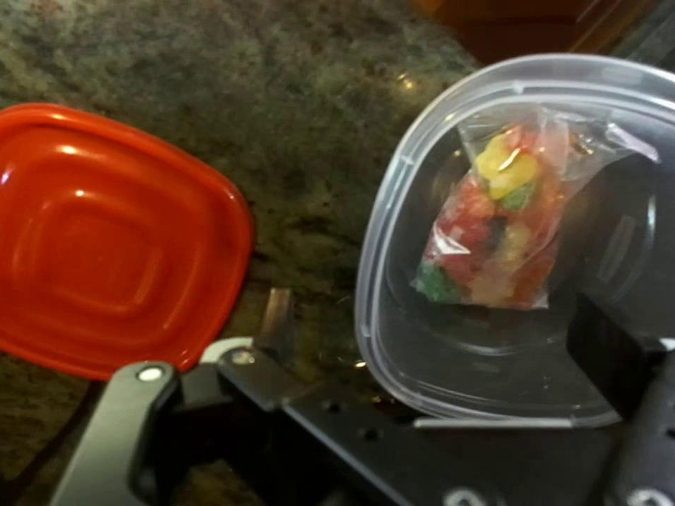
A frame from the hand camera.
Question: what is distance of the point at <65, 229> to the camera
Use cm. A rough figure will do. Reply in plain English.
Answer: The estimated depth of the point at <65, 229> from the camera is 28 cm.

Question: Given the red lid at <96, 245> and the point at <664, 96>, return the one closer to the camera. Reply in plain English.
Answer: Between the red lid at <96, 245> and the point at <664, 96>, the lens is nearest to the point at <664, 96>.

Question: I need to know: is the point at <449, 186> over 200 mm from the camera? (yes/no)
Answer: yes

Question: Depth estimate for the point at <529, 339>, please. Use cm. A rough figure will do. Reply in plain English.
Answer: The z-distance from the camera to the point at <529, 339> is 31 cm.

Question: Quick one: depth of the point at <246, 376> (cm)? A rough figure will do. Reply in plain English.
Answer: Measured from the camera, the point at <246, 376> is 11 cm away.

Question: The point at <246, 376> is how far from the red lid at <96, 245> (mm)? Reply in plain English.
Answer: The estimated distance from the point at <246, 376> to the red lid at <96, 245> is 217 mm.

